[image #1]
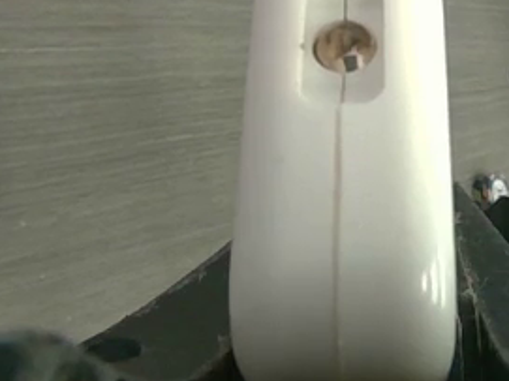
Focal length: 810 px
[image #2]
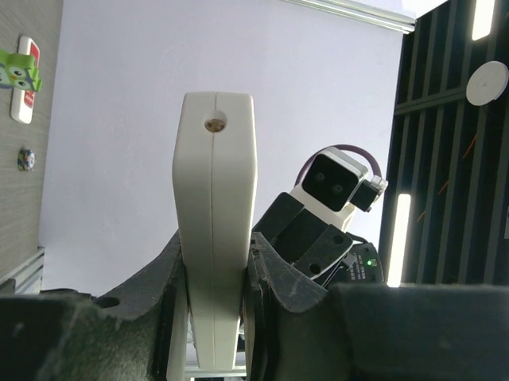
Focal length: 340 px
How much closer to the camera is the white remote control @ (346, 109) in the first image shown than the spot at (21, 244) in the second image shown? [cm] 55.9
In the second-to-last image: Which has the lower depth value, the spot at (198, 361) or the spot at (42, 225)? spot at (198, 361)
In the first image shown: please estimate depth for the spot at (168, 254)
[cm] 44.8
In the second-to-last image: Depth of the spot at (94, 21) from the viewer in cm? 43.2
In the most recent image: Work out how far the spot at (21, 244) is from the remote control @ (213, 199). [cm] 70.1
